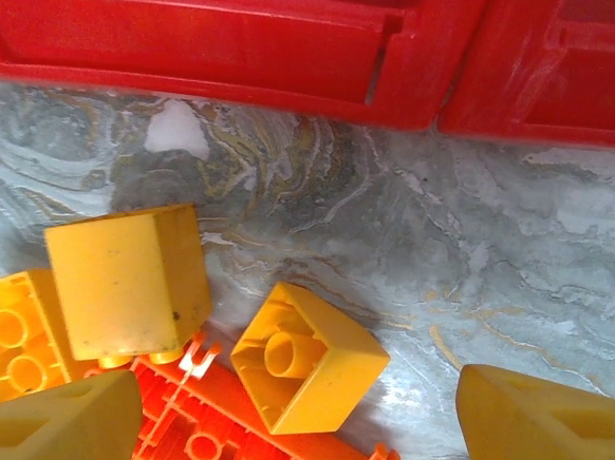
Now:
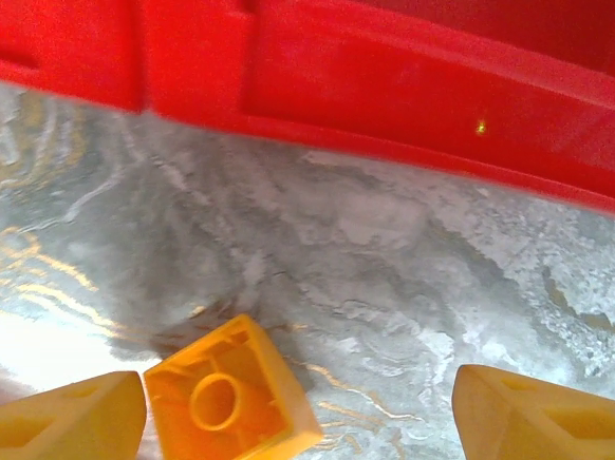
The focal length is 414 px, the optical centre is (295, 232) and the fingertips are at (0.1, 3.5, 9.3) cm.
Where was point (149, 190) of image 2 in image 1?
[391, 194]
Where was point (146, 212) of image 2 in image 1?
[388, 212]
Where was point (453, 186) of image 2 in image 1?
out of view
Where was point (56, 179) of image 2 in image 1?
[319, 190]
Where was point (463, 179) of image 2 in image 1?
out of view
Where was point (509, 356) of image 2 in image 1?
out of view
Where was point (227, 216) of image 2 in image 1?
[455, 213]
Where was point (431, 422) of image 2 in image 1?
out of view
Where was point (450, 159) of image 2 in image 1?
out of view
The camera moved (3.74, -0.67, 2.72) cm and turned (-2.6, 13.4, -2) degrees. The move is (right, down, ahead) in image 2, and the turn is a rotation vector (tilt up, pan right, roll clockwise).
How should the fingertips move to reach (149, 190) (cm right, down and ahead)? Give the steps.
Match in image 1: (391, 194)
Lens distortion: small
With the camera's turn undone = (391, 194) rotated by (2.6, -13.4, 2) degrees = (294, 178)
Parallax in x = 294 − 149 = 145 px
Pixels from centre = 294 − 295 = -1 px
Depth = (focal length × move right − pixels from centre × move ahead) ÷ parallax = (414 × 3.74 − (-1) × 2.72) ÷ 145 = (1548.36 − (-2.72)) ÷ 145 = 1551.08 ÷ 145 = 10.7 cm
Right of the camera = (x − centre x) × depth ÷ focal length = (149 − 295) × 10.7 ÷ 414 = -3.8 cm
Down from the camera = (y − centre y) × depth ÷ focal length = (190 − 232) × 10.7 ÷ 414 = -1.1 cm
From the fingertips = (right, down, depth) − fingertips = (-3.8, -1.1, 10.7) − (0.1, 3.5, 9.3) = (-3.9, -4.6, 1.4) cm
Would closing now pinch that exact spot? no
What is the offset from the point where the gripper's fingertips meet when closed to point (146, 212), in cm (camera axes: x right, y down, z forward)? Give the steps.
Match in image 1: (388, 212)
Lens distortion: small
With the camera's turn undone = (388, 212) rotated by (2.6, -13.4, 2) degrees = (291, 195)
Parallax in x = 291 − 146 = 145 px
Pixels from centre = 291 − 295 = -4 px
Depth = (focal length × move right − pixels from centre × move ahead) ÷ parallax = (414 × 3.74 − (-4) × 2.72) ÷ 145 = (1548.36 − (-10.88)) ÷ 145 = 1559.24 ÷ 145 = 10.8 cm
Right of the camera = (x − centre x) × depth ÷ focal length = (146 − 295) × 10.8 ÷ 414 = -3.9 cm
Down from the camera = (y − centre y) × depth ÷ focal length = (212 − 232) × 10.8 ÷ 414 = -0.5 cm
From the fingertips = (right, down, depth) − fingertips = (-3.9, -0.5, 10.8) − (0.1, 3.5, 9.3) = (-4.0, -4.0, 1.5) cm
Would closing now pinch that exact spot? no
